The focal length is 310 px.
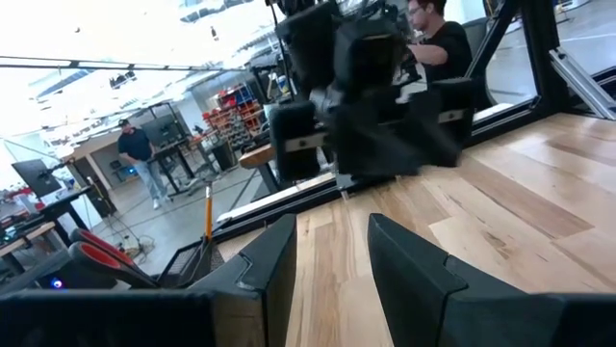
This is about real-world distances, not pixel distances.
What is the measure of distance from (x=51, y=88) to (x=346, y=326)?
16.744ft

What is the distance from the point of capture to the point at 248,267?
0.219 feet

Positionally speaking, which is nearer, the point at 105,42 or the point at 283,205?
the point at 283,205

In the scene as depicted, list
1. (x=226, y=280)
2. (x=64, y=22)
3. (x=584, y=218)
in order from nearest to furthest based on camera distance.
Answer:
(x=226, y=280) < (x=584, y=218) < (x=64, y=22)

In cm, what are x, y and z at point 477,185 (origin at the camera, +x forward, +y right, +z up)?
(44.8, 24.3, -1.4)

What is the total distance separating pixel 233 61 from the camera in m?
4.538

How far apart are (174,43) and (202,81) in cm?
60.9

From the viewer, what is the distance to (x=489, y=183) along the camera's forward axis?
439 mm

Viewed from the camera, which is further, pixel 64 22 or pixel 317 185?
pixel 64 22

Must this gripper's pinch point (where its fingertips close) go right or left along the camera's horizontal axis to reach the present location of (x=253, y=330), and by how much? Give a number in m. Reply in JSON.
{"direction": "left", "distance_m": 0.019}

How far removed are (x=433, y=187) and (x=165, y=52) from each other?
4781mm

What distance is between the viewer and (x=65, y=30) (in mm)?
3724

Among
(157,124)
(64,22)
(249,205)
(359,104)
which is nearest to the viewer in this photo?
(359,104)

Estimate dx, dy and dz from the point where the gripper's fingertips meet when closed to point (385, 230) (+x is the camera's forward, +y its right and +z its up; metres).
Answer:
(-0.021, 0.011, 0.003)

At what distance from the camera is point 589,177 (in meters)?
0.361

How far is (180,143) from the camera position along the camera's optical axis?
4.602m

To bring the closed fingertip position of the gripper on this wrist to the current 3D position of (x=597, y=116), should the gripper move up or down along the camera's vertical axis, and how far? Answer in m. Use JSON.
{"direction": "up", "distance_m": 0.112}

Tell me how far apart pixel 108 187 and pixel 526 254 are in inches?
201.17

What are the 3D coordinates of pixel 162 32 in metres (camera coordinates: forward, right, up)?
(4.248, -2.032, 1.969)

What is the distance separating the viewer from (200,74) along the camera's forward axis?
14.846 feet

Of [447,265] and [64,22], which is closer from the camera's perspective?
[447,265]

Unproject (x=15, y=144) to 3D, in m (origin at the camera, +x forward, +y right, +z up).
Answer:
(3.653, -3.486, 0.373)

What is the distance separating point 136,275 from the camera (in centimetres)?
31.5

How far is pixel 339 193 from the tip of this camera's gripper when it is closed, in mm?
509

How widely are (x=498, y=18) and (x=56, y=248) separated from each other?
165.83 inches

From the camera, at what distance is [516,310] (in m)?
0.041

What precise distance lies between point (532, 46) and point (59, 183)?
14.707 feet
